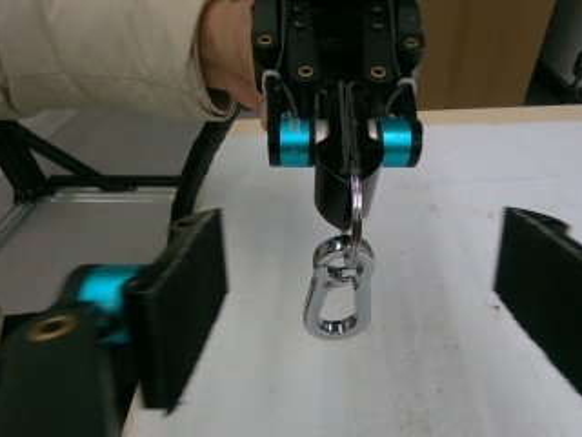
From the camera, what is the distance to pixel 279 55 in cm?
14.8

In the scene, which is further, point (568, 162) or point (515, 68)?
point (515, 68)

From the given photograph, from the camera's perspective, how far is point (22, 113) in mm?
351

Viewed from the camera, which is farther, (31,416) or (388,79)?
(388,79)

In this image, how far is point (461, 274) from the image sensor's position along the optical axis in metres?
0.322

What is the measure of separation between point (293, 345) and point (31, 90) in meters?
0.282

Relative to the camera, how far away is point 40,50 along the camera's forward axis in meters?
0.293

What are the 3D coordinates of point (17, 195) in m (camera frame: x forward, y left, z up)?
(1.470, 0.973, 0.081)

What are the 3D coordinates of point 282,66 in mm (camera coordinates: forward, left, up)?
(147, 3, 57)

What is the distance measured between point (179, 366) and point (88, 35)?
28.2cm

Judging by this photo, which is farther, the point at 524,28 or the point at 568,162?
the point at 524,28

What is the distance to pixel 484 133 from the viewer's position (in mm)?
497

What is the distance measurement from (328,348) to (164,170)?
1513mm

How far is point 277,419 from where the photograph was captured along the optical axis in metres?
0.245

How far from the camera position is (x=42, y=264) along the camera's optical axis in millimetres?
1281

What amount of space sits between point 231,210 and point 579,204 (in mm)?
353

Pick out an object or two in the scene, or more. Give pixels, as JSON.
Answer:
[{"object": "shiny chrome carabiner", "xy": [335, 294]}, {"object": "thin metal ring", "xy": [353, 193]}]

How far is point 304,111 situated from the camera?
138 millimetres
